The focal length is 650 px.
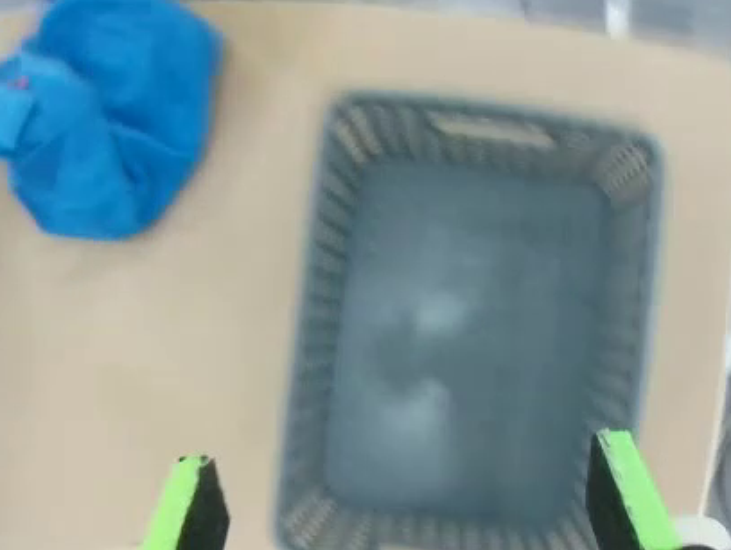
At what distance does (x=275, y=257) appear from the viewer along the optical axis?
534 mm

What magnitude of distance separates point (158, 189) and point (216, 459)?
0.229 m

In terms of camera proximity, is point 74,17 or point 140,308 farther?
point 140,308

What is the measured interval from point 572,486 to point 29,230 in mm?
536

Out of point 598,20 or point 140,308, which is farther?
point 598,20

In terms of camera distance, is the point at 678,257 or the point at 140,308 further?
the point at 140,308

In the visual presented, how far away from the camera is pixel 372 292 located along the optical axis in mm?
519

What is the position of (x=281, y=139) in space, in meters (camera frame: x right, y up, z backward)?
(-0.072, 0.113, -0.539)

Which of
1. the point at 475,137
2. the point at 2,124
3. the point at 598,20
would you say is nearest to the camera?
the point at 475,137

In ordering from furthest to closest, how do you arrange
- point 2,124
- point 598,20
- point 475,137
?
1. point 598,20
2. point 2,124
3. point 475,137

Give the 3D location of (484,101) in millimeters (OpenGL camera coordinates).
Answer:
(72, 108, -393)

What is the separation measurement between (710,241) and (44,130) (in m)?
0.554

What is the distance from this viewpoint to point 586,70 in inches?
20.08

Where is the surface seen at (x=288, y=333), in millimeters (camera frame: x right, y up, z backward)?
(-63, -47, -528)

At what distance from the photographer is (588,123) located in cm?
38.4

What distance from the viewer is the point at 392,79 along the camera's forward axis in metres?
0.530

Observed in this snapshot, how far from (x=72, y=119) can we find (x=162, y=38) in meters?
0.098

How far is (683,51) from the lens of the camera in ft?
1.638

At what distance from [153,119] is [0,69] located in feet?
0.572

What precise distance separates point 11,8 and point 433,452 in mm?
1788

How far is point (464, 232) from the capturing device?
51.2cm

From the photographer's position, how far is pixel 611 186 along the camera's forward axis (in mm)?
477

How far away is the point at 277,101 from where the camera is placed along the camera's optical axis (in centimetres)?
54.2
